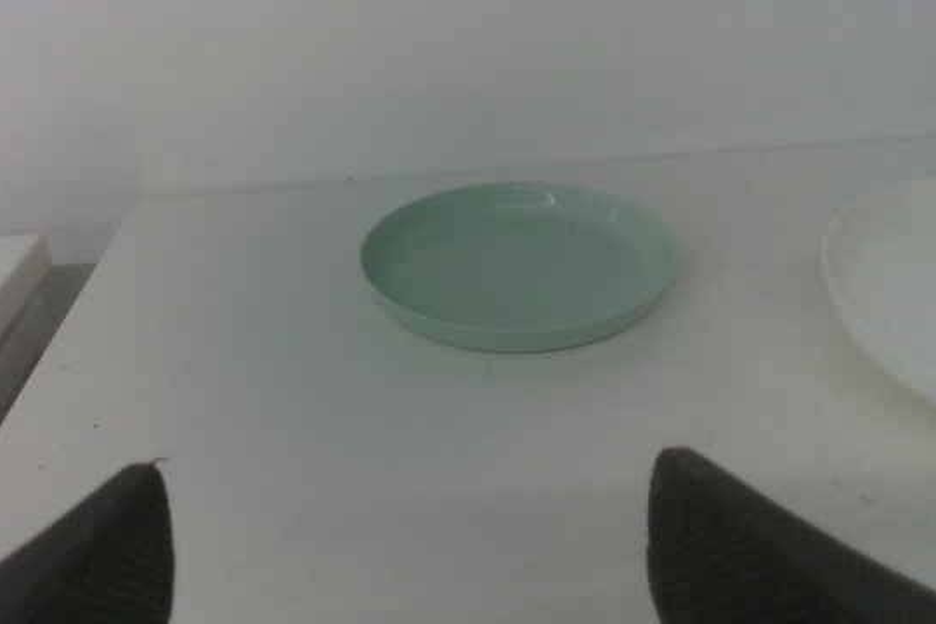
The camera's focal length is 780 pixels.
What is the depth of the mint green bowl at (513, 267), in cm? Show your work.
True size ~ 18.1 cm
Edges: (363, 267), (676, 267)
Size in pixels = 676 - 363 = 313 px
Depth = focal length * true size / size in pixels = 780 * 18.1 / 313 = 45.1 cm
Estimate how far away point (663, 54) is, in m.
0.577
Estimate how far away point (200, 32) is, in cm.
56.1
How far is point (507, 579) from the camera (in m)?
0.287
